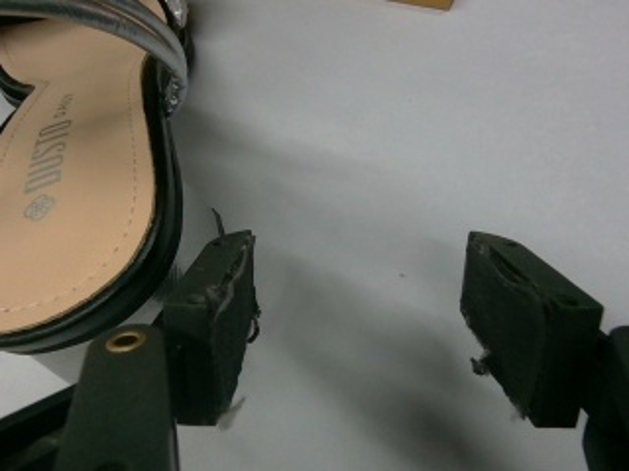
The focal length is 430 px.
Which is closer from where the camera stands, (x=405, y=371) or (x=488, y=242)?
(x=488, y=242)

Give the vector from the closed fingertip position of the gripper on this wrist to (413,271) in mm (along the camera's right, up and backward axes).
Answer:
(20, -5, -20)

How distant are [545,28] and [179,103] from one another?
0.504ft

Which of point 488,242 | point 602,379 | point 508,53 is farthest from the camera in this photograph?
point 508,53

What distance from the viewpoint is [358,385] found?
0.118 m

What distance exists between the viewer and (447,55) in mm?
176

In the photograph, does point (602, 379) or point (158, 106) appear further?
point (158, 106)

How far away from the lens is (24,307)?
0.082m

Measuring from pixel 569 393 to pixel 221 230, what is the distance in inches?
4.29

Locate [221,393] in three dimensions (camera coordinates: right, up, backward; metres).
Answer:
(-0.015, -0.026, -0.070)

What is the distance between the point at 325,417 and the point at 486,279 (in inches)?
2.32

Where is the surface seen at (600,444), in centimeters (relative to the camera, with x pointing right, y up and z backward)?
(4.5, -3.3, -6.5)

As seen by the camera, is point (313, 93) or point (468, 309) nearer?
point (468, 309)

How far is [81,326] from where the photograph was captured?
0.082 metres

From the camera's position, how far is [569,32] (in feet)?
0.567

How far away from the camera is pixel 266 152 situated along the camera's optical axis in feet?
0.536

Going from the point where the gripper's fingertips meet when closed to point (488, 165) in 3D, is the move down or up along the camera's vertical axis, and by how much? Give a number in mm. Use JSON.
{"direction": "up", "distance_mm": 31}

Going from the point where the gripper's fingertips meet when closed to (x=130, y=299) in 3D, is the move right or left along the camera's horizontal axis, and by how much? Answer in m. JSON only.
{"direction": "left", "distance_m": 0.047}

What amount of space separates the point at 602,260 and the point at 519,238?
0.024 meters

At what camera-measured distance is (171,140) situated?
115 millimetres

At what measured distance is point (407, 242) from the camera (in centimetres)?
13.7

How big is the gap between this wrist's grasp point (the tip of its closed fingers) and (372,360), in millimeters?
31

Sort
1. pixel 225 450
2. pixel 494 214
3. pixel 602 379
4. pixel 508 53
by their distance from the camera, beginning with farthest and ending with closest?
pixel 508 53 → pixel 494 214 → pixel 225 450 → pixel 602 379

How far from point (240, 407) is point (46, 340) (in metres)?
0.057

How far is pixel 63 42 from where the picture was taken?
0.191m

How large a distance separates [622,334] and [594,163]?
9.7 cm

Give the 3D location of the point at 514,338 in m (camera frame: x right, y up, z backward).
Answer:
(0.037, -0.019, -0.077)
